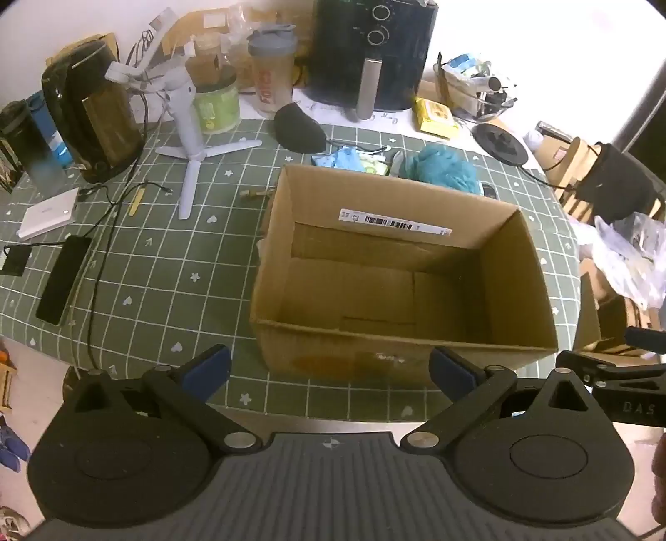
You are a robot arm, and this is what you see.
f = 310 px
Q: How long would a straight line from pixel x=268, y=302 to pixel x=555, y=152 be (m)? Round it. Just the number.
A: 1.22
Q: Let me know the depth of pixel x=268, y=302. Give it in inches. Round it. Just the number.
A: 10
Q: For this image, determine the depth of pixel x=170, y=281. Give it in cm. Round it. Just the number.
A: 39
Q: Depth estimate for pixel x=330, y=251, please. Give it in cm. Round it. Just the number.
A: 39
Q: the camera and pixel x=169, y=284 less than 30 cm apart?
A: nope
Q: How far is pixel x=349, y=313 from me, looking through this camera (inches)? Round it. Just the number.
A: 15
